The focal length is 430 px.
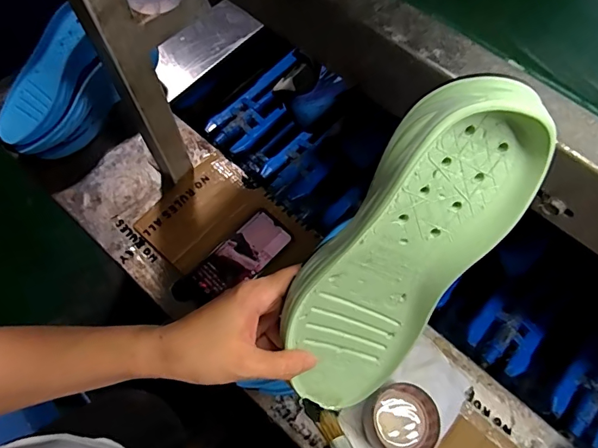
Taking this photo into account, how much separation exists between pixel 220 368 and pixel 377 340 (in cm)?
11.6

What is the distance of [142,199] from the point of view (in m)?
0.681

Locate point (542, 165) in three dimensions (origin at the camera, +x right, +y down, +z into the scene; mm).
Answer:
(134, -32, 239)

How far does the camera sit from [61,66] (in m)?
0.651

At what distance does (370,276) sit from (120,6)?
0.335m

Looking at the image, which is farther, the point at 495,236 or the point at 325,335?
the point at 325,335

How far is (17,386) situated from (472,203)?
1.060 ft

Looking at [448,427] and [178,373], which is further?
[448,427]

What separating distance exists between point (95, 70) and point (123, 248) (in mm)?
264

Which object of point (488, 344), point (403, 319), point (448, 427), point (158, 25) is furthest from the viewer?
point (488, 344)

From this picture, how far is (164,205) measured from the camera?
670mm

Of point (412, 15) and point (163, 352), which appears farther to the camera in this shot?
point (412, 15)

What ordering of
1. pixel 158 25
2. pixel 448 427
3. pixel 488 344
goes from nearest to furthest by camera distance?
pixel 158 25
pixel 448 427
pixel 488 344

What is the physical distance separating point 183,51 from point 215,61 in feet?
0.238

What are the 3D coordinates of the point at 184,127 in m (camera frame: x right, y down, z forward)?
(-0.191, -0.162, 0.724)

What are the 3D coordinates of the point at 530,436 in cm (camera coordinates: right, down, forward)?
(30.0, 27.6, 57.2)

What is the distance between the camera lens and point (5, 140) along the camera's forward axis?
0.633m

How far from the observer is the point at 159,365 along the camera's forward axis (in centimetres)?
29.6

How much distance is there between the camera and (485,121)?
23.5 cm

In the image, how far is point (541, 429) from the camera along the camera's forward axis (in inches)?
22.66

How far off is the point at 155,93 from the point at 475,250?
406mm

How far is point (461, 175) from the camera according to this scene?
0.827 ft

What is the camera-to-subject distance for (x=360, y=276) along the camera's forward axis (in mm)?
293
